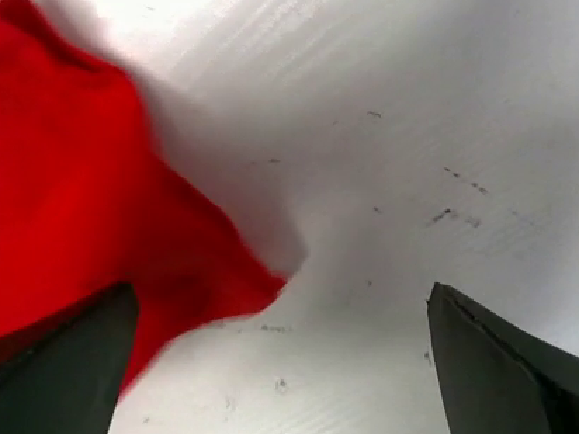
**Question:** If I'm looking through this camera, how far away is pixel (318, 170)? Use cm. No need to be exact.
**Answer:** Pixel (318, 170) sits about 15 cm away.

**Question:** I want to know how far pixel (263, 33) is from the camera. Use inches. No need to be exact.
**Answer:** The depth is 5 in.

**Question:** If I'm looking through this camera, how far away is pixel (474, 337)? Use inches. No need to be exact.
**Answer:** Estimated at 4 in.

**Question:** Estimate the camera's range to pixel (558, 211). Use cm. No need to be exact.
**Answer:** 16 cm or so.

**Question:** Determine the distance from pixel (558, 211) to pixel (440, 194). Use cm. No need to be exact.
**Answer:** Around 4 cm.

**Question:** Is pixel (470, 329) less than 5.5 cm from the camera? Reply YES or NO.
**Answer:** NO

